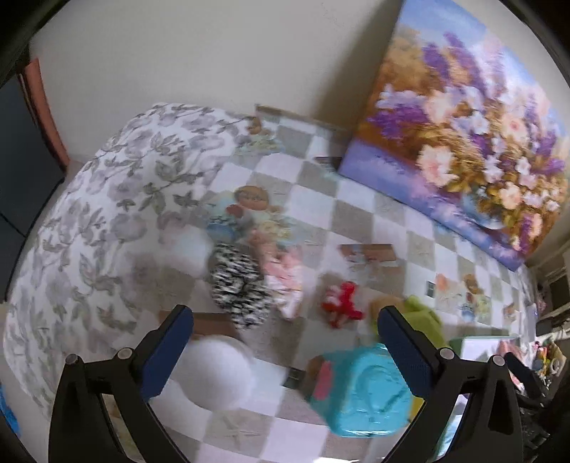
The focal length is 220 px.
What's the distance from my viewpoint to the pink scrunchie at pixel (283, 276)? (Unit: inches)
It's roughly 8.3 in from the lens.
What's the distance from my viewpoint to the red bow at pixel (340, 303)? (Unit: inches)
It's roughly 9.1 in from the lens.
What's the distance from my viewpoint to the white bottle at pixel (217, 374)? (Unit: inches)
It's roughly 4.5 in from the lens.
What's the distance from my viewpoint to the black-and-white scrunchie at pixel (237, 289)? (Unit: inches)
It's roughly 8.4 in from the lens.
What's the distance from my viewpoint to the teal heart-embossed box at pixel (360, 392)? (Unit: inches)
It's roughly 5.2 in from the lens.
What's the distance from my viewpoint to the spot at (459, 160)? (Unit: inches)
It's roughly 10.1 in from the lens.
